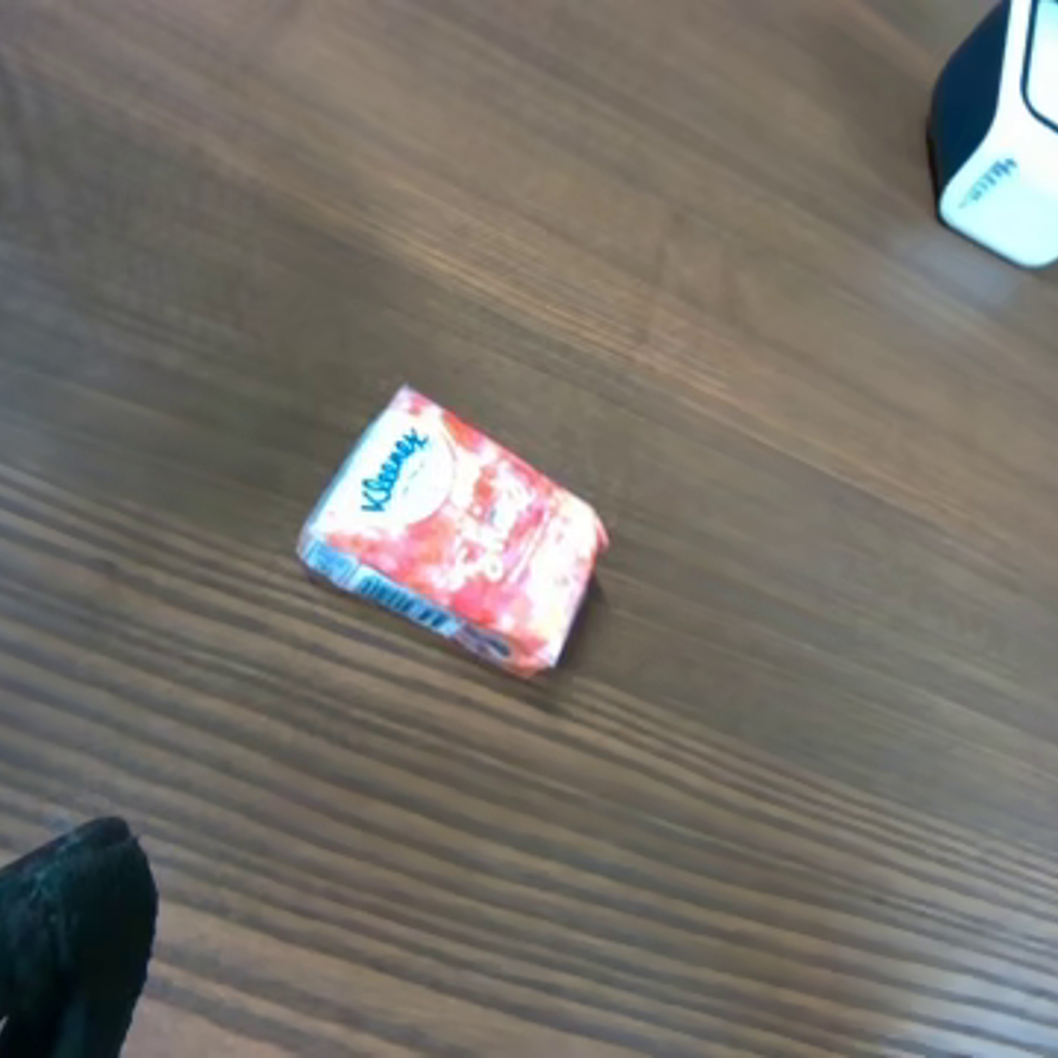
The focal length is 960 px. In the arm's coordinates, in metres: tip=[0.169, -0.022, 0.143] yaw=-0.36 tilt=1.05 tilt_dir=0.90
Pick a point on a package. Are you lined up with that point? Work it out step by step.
Package: at (451, 533)
Where the gripper would land, going straight down: (308, 977)
Error right in the picture ~ 0.011 m
Error up in the picture ~ 0.104 m
Picture right, in the arm's axes = (cos(yaw), sin(yaw)) = (cos(-0.36), sin(-0.36)) = (0.936, -0.352)
Picture up, in the arm's axes = (-sin(yaw), cos(yaw)) = (0.352, 0.936)
Move = error right * picture right + error up * picture up = 0.011 * (0.936, -0.352) + 0.104 * (0.352, 0.936) = (0.047, 0.093) m
New position = tip + move = (0.169, -0.022) + (0.047, 0.093) = (0.216, 0.071) m
Length of the move = sqrt(0.047**2 + 0.093**2) = 0.104 m
Lined up (within 0.02 m)? 0.104 >= 0.02, so no
